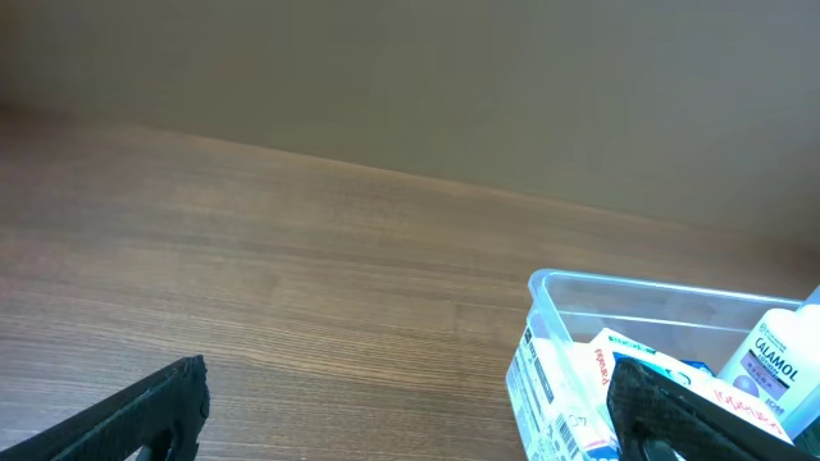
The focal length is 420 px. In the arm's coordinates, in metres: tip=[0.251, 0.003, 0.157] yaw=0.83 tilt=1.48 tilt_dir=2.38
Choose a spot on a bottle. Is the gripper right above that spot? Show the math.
Bottle: at (773, 366)
Going straight down, the gripper lands: below the picture
Gap right in the picture ≈ 0.279 m
Gap up in the picture ≈ 0.135 m
Picture right, in the arm's axes = (cos(yaw), sin(yaw)) = (cos(0.83), sin(0.83)) = (0.675, 0.738)
Picture up, in the arm's axes = (-sin(yaw), cos(yaw)) = (-0.738, 0.675)
Move = gap right * picture right + gap up * picture up = 0.279 * (0.675, 0.738) + 0.135 * (-0.738, 0.675) = (0.089, 0.297) m
Target = tip + move = (0.251, 0.003) + (0.089, 0.297) = (0.340, 0.300) m
Length of the move = sqrt(0.089^2 + 0.297^2) = 0.310 m
Lined up (within 0.02 m)? 0.310 >= 0.02, so no
